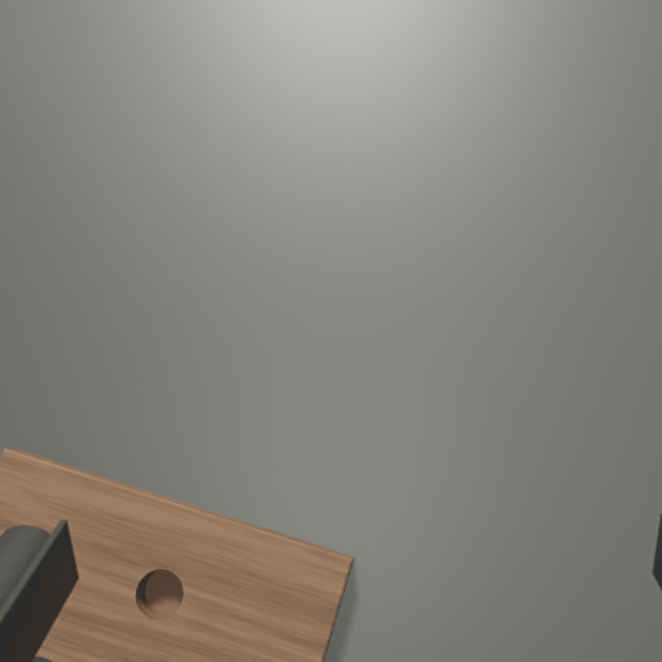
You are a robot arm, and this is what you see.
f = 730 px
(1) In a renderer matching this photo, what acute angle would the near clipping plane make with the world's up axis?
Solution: 76 deg.
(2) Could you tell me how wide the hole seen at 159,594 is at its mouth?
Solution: 1.3 cm.
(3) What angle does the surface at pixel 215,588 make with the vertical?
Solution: 90 deg.
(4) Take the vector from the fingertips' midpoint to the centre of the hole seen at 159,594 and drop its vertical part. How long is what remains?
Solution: 6.0 cm.
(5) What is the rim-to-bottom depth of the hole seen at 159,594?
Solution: 0.8 cm.
